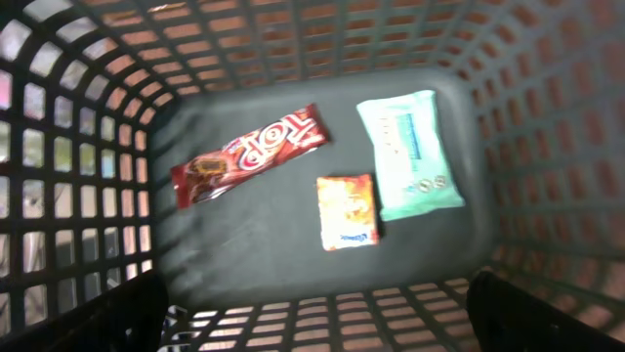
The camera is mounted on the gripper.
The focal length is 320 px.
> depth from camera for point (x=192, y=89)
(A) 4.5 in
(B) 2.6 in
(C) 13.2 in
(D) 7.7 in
C
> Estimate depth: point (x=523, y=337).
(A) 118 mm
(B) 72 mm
B
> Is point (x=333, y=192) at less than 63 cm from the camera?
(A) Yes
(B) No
A
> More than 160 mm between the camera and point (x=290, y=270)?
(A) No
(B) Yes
B
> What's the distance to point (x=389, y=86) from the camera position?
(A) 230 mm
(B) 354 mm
B
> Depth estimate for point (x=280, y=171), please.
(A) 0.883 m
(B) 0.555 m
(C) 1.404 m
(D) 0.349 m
D
